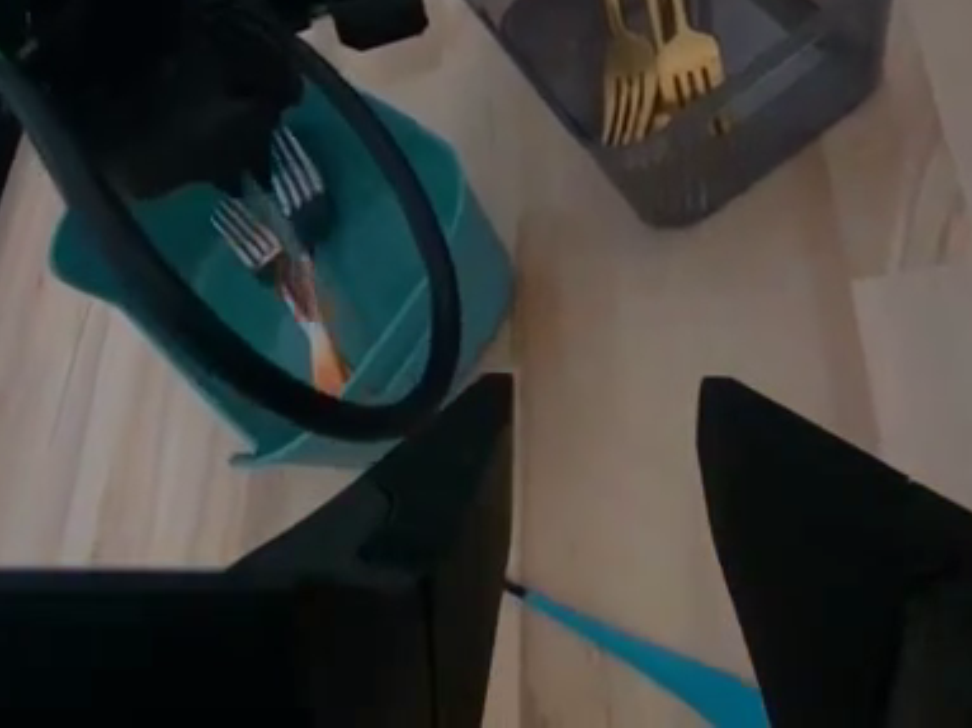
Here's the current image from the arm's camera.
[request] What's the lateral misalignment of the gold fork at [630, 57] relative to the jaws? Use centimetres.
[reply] My estimate is 2.8 centimetres right.
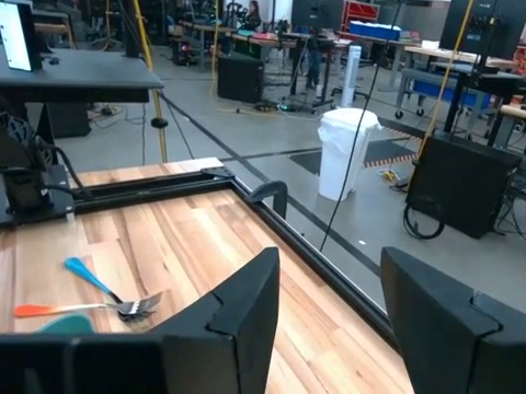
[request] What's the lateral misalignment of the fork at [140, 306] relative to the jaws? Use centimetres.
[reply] My estimate is 22.2 centimetres left.
